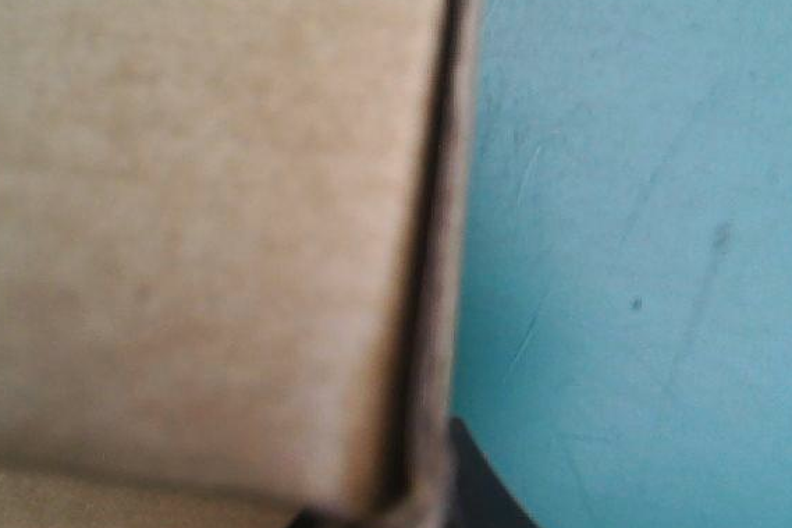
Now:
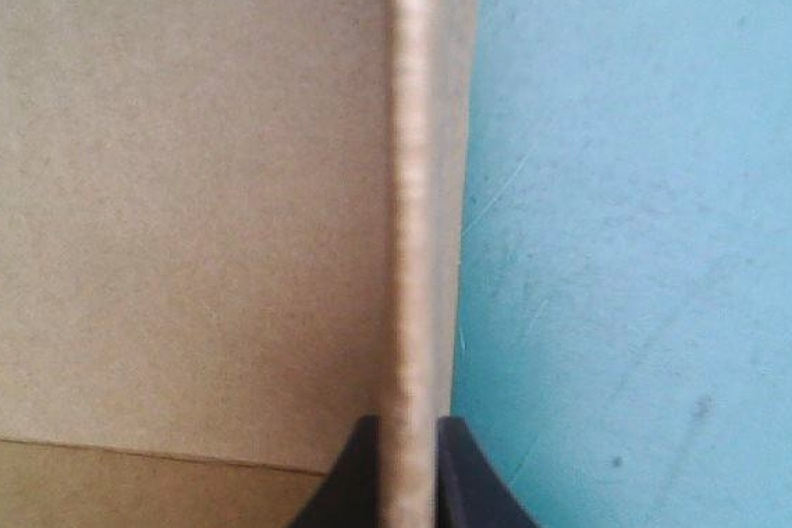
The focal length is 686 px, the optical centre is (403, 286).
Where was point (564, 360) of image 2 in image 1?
[568, 207]
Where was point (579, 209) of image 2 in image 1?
[564, 45]
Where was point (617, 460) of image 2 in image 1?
[636, 302]
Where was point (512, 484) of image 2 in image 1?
[530, 344]
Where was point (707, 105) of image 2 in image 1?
out of view
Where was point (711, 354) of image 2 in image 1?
[724, 177]
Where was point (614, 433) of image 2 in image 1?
[630, 276]
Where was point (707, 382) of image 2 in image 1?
[723, 207]
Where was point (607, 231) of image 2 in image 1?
[597, 64]
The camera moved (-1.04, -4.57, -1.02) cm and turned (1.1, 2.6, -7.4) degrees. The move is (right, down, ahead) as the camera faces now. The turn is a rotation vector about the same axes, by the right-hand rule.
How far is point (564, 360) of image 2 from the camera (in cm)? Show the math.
Same point in image 1: (568, 207)
Lens distortion: small
With the camera's turn undone = (568, 207) rotated by (-1.1, -2.6, 7.4) degrees = (543, 241)
Parallax in y = 241 - 360 = -119 px
Pixels from centre = 241 - 286 = -45 px
Depth = (focal length × move down - pixels from centre × move ahead) / parallax = (686 × (-4.57) - (-45) × (-1.02)) / (-119) = (-3135.02 - 45.9) / (-119) = -3180.92 / (-119) = 26.7 cm
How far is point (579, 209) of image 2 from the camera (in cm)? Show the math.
Same point in image 1: (564, 45)
Lens distortion: small
With the camera's turn undone = (564, 45) rotated by (-1.1, -2.6, 7.4) degrees = (559, 82)
Parallax in y = 82 - 209 = -127 px
Pixels from centre = 82 - 286 = -204 px
Depth = (focal length × move down - pixels from centre × move ahead) / parallax = (686 × (-4.57) - (-204) × (-1.02)) / (-127) = (-3135.02 - 208.08) / (-127) = -3343.1 / (-127) = 26.3 cm
